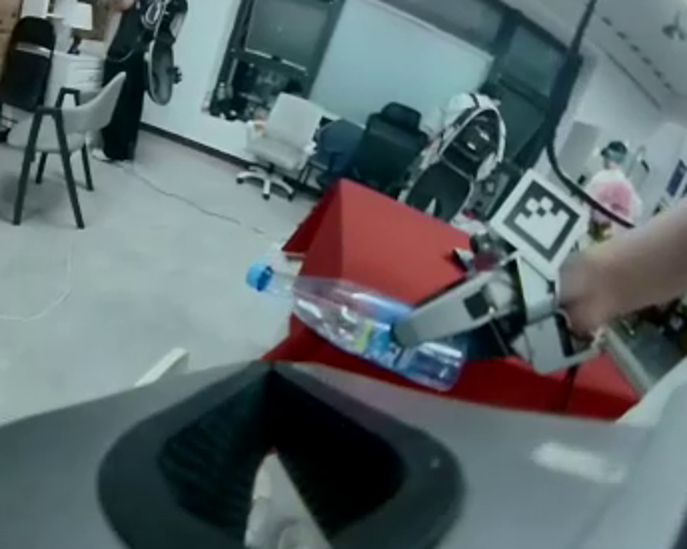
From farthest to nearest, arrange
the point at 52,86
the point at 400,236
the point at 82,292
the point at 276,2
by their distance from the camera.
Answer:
1. the point at 276,2
2. the point at 52,86
3. the point at 82,292
4. the point at 400,236

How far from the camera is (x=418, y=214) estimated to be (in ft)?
3.070

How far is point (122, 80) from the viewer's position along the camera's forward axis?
0.983m

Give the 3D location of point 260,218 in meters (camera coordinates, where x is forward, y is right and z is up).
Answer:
(2.132, -0.601, 0.406)

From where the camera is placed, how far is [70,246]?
1.052 meters

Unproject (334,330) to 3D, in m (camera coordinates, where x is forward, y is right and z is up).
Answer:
(0.298, -0.008, -0.054)

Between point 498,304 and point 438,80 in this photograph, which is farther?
point 438,80

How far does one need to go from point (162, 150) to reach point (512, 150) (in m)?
3.730

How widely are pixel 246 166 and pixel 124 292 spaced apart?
2107mm

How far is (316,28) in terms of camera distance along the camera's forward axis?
2414 mm

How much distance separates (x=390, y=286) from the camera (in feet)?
1.603

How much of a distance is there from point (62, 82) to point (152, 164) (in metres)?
0.955

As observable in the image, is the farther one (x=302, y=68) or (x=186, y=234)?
(x=302, y=68)

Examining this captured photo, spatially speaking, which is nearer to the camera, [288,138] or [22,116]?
[22,116]

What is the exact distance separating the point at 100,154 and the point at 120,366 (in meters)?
1.845

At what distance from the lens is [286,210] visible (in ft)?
8.078

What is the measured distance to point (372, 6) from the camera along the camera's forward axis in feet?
7.646

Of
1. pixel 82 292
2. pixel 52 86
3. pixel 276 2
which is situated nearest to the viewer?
pixel 82 292

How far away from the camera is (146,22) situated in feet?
3.910

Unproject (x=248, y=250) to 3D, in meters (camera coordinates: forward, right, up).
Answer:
(1.762, -0.567, 0.137)

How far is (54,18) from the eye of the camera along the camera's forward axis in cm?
96.0

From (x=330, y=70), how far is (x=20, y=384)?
3.299 metres

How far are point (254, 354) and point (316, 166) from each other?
1.782 metres
